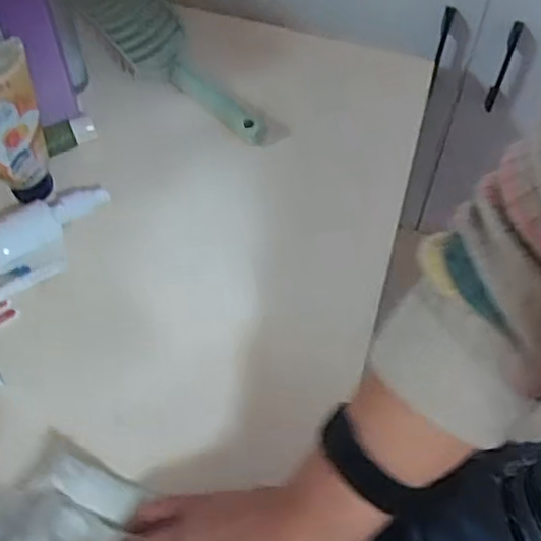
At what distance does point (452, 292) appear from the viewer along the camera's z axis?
0.351 meters

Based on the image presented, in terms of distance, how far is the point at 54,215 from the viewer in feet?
1.888

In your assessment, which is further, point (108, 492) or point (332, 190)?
point (332, 190)

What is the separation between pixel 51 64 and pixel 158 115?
0.357 feet

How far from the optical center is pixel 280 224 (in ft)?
2.400

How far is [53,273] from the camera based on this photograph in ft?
1.894

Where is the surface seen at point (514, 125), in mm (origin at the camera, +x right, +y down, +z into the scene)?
(267, -159, 767)

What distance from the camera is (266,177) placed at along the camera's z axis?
70.8 centimetres

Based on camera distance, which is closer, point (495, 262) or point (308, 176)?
point (495, 262)

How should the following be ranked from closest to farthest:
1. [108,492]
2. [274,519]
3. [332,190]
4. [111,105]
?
[274,519], [108,492], [111,105], [332,190]

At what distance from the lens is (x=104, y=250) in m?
0.650

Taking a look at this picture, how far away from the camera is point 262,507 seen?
16.66 inches

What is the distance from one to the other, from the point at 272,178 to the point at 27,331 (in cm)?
27.9

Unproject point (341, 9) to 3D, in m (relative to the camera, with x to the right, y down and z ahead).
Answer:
(0.072, -0.265, 0.716)

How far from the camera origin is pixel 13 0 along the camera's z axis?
519 millimetres

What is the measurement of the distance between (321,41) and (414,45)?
0.333 ft

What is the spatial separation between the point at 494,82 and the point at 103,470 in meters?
0.541

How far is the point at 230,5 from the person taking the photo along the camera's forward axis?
76.1 cm

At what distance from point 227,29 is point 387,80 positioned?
168 mm

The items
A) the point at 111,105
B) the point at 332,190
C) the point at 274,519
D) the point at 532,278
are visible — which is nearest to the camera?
the point at 532,278

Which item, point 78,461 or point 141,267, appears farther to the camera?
point 141,267

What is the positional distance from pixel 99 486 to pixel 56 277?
0.181 metres

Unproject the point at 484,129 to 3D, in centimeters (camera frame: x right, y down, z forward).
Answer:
(23.5, -15.5, 77.1)
